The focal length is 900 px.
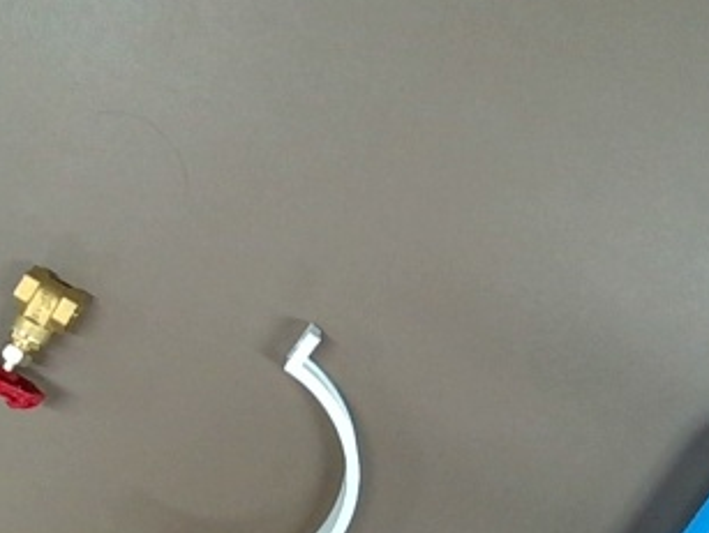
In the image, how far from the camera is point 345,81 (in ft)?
1.647

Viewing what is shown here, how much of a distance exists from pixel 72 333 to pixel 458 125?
0.249 m

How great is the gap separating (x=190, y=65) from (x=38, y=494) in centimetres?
27.0

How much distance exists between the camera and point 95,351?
51.5 cm

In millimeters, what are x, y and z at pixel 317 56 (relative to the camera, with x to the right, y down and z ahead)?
(-21, -113, 499)

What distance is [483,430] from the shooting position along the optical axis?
0.534 metres

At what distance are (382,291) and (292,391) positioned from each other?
3.10 inches

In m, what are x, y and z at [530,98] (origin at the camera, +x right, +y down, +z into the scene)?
(0.095, -0.091, 0.509)

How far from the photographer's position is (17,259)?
505 mm

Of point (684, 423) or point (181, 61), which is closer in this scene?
point (181, 61)

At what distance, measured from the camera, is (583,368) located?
532mm

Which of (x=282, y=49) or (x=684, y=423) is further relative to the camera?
(x=684, y=423)

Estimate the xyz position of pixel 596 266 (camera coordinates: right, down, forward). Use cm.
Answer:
(13.8, 0.1, 52.4)

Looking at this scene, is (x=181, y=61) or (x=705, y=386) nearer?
(x=181, y=61)

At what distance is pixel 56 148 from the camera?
49.8 centimetres

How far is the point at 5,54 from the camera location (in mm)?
490

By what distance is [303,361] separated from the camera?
1.628ft

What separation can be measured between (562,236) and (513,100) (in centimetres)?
8.1

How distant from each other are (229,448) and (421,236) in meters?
0.169

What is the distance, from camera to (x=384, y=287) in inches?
20.42

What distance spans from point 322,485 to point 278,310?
0.111 metres
